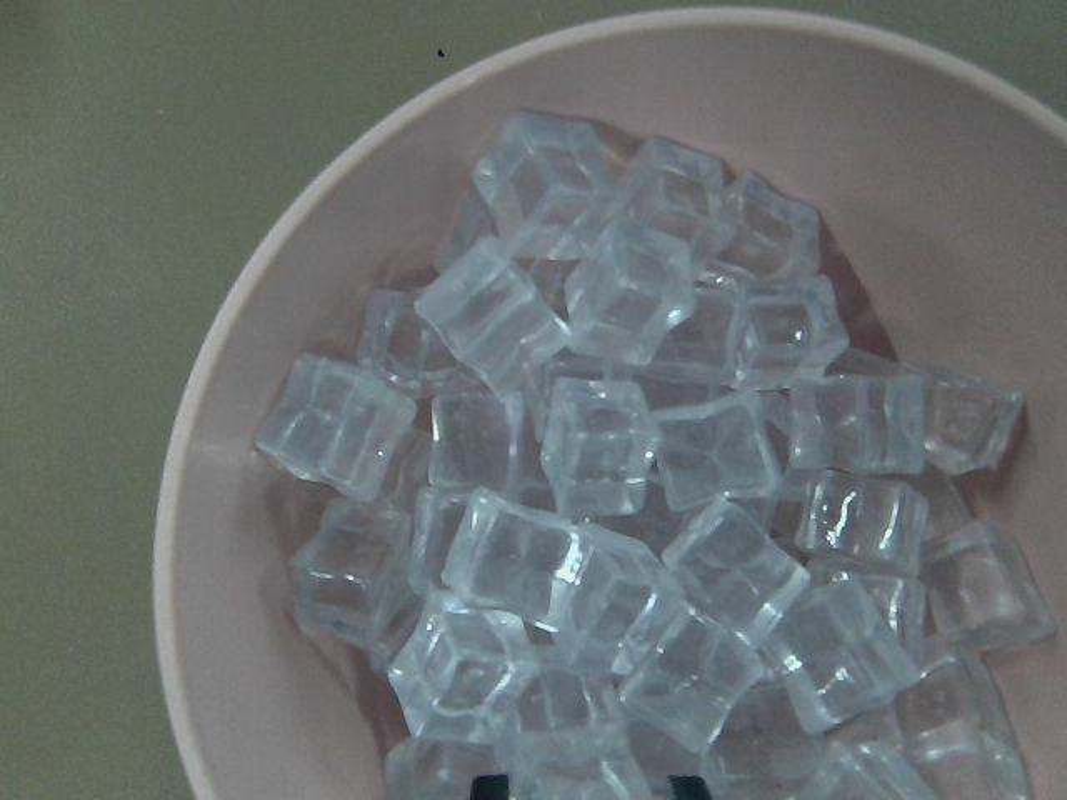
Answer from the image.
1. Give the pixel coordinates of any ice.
(617, 500)
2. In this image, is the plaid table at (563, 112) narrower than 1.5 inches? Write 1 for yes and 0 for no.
No plaid table in this image.
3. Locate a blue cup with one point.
Can't see any blue cup.
